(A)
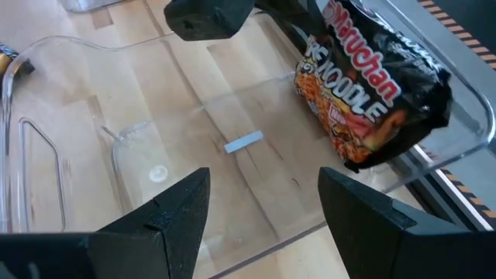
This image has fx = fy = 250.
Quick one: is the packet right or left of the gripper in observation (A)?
Right

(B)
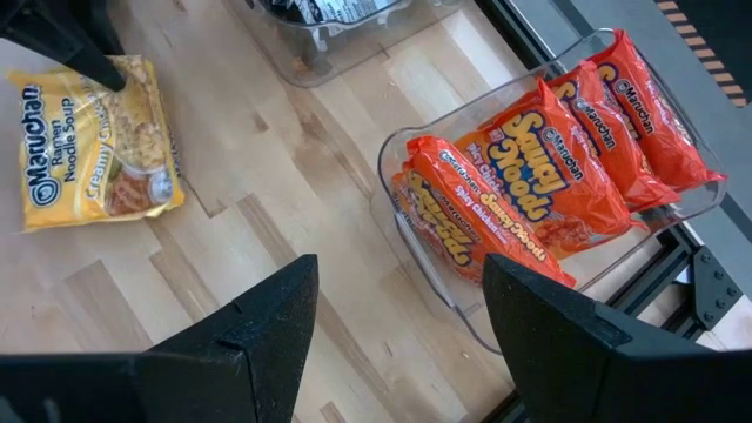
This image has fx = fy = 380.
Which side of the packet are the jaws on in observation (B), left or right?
Right

